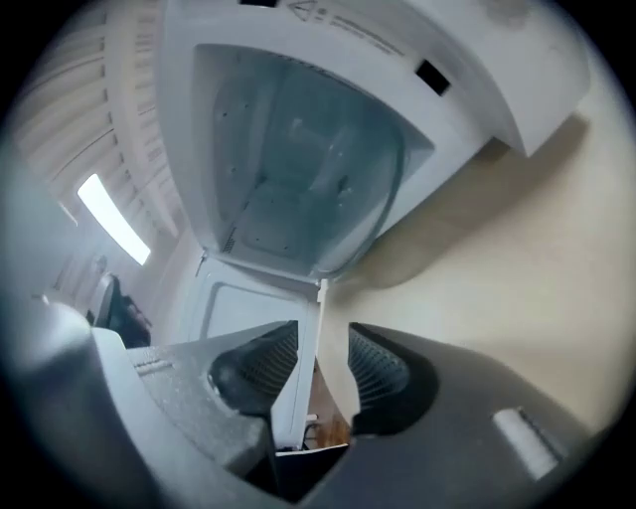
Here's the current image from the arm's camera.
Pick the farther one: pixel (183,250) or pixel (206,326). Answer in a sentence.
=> My answer is pixel (183,250).
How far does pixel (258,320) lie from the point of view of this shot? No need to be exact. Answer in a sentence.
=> That's 21 centimeters.
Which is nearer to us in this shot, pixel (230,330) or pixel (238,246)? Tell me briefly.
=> Pixel (230,330).
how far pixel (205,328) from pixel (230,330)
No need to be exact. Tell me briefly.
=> ~4 centimeters
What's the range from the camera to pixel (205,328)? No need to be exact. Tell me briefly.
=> 17 centimeters, roughly.
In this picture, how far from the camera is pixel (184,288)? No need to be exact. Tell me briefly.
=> Approximately 172 centimeters.
